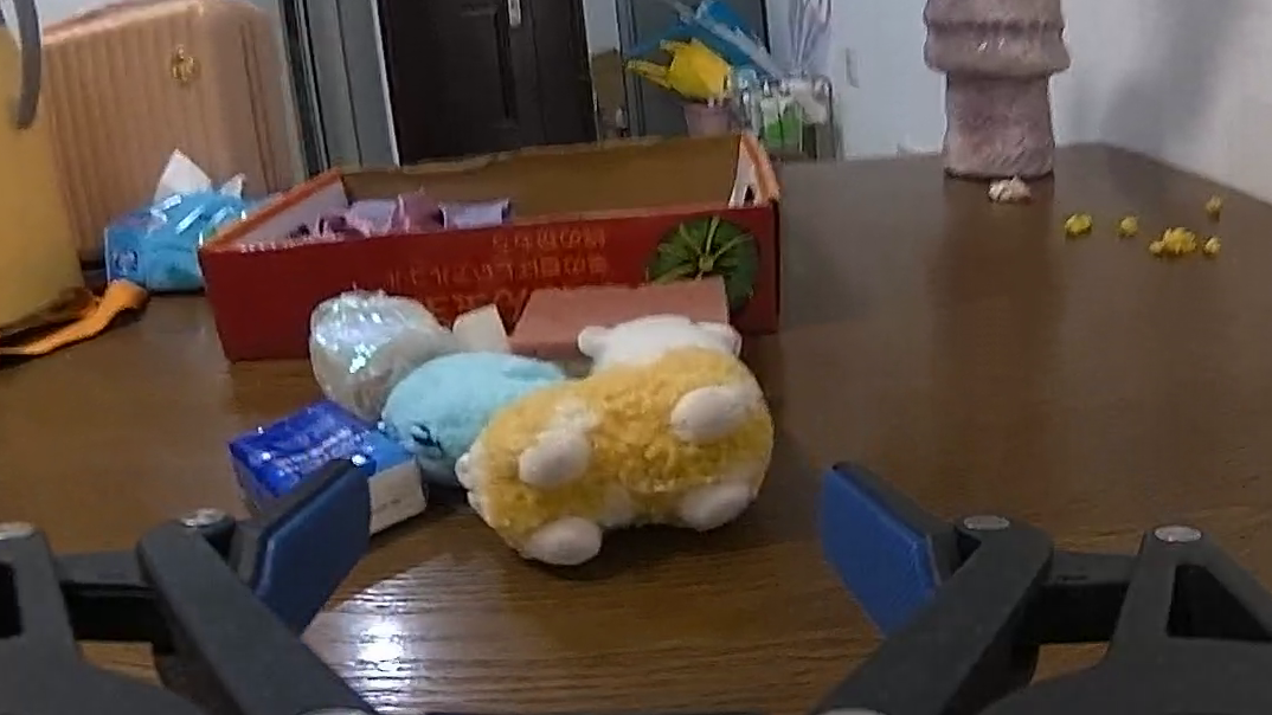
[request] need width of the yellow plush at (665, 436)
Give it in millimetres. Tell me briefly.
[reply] From the image, the width of the yellow plush at (665, 436) is estimated at 103 mm.
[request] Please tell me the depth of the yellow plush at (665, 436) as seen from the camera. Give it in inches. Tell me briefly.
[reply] Looking through the camera, the yellow plush at (665, 436) is about 10.8 in away.
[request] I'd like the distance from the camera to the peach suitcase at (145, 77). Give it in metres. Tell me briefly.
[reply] In camera coordinates, the peach suitcase at (145, 77) has a depth of 0.711 m.
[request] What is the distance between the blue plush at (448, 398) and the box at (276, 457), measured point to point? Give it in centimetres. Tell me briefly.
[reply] The estimated distance from the box at (276, 457) to the blue plush at (448, 398) is 7.2 cm.
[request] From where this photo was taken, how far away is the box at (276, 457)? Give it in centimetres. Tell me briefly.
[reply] From where the picture was taken, the box at (276, 457) is about 32.0 cm away.
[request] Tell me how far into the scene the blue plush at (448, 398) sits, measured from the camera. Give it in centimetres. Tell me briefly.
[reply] In camera coordinates, the blue plush at (448, 398) has a depth of 33.1 cm.
